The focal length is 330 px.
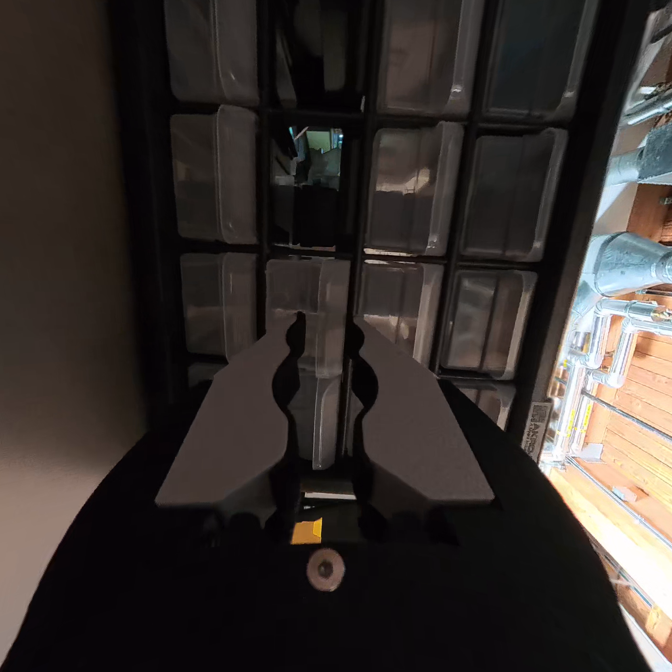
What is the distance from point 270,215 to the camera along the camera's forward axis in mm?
157

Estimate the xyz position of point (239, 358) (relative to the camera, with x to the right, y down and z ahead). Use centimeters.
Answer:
(-3.1, 0.7, 10.3)

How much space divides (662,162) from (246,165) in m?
2.89

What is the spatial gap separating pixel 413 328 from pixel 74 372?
5.83 inches

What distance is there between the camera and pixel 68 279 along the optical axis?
0.12 m

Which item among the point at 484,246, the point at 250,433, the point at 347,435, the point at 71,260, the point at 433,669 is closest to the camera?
the point at 433,669

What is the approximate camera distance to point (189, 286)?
0.16 metres

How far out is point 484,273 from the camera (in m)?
0.16

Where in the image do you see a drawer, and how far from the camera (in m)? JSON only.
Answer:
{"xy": [312, 304], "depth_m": 0.163}

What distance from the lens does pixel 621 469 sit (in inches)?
114.20

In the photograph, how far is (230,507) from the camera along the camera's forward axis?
0.205 feet

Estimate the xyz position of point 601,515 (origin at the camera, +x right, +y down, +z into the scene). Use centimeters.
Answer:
(195.9, 132.9, 241.4)

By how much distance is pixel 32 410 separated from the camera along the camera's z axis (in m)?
0.10

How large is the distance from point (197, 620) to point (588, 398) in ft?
11.55

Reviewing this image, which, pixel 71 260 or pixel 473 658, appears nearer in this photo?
pixel 473 658

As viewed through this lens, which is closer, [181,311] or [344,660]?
[344,660]

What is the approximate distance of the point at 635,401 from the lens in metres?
2.83

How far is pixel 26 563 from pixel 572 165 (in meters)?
0.26
